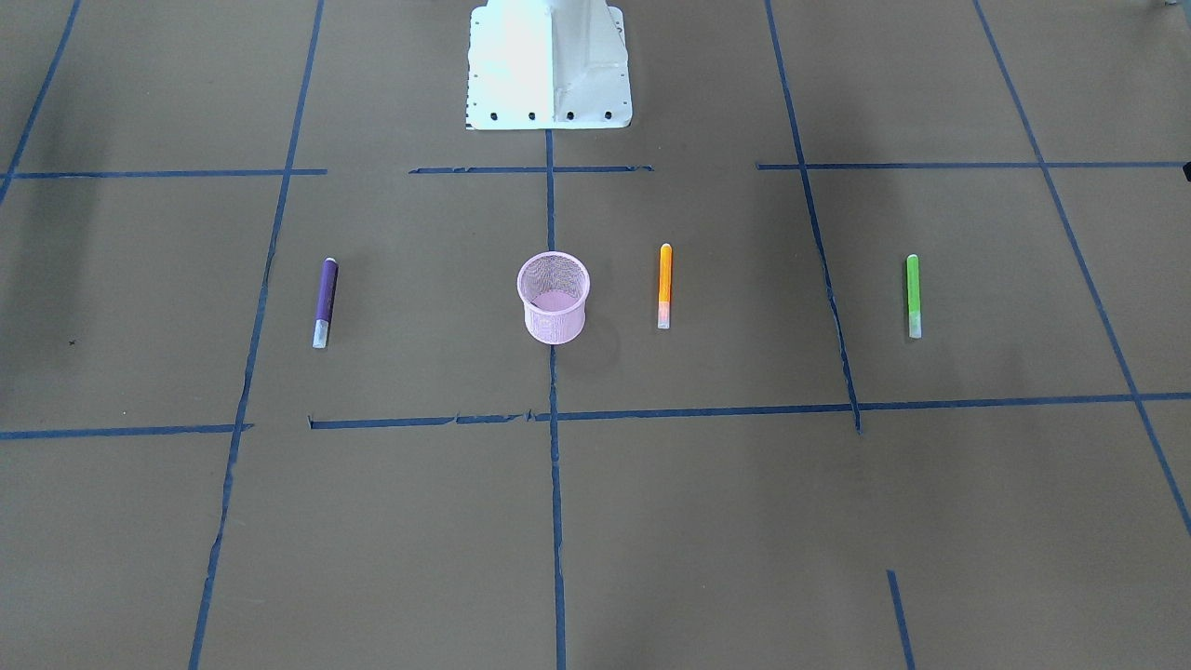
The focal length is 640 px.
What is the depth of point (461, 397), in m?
0.840
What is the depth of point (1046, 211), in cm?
100.7
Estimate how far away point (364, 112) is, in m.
1.024
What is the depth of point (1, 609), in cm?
71.7
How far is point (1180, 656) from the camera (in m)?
0.751
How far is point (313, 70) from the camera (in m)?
1.062
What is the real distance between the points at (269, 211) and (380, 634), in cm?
60.9
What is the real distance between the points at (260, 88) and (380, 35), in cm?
21.5
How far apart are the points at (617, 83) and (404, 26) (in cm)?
38.7
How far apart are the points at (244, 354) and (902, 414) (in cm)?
87.6
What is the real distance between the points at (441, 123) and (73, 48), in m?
0.627
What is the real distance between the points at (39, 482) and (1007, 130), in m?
1.482
